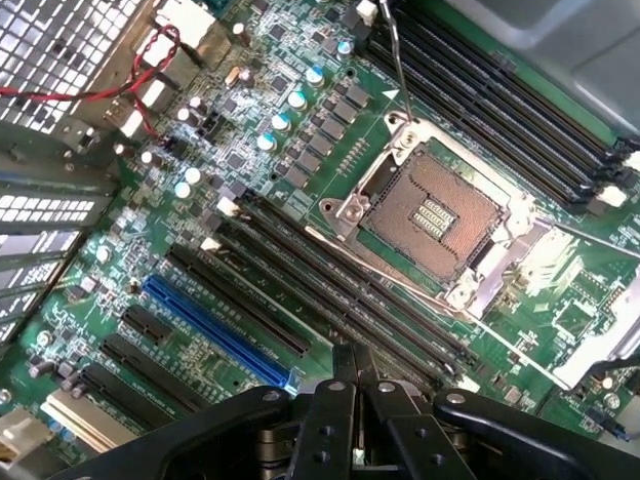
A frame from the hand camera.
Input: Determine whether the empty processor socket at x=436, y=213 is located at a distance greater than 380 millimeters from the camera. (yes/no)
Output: No.
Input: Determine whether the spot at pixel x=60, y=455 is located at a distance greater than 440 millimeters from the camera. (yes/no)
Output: No.
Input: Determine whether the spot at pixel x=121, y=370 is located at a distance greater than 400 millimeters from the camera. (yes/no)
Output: No.
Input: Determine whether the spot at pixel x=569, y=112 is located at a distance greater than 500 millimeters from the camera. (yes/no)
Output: No.
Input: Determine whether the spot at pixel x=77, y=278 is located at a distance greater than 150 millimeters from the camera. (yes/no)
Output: Yes.
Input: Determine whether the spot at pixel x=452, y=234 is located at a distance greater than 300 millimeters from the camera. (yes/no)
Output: No.
